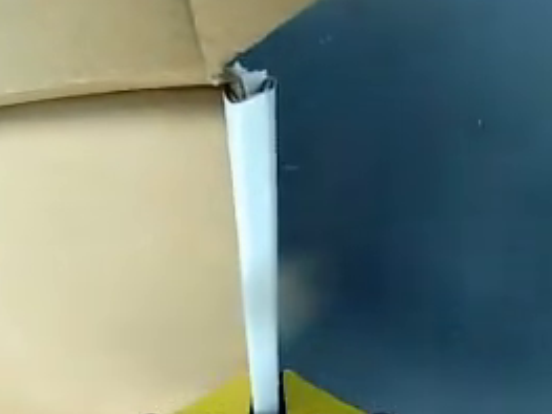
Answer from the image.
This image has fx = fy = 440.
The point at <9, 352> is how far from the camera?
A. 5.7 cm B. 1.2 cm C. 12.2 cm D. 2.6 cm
C
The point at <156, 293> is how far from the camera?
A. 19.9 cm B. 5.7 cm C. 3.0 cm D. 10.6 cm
D
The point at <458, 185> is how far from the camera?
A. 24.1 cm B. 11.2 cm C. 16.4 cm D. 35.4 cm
C
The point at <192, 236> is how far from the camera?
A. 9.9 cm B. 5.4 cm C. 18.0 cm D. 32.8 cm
A
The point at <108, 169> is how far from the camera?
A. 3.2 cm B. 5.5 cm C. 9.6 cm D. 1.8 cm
C
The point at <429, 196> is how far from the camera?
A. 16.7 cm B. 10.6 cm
A
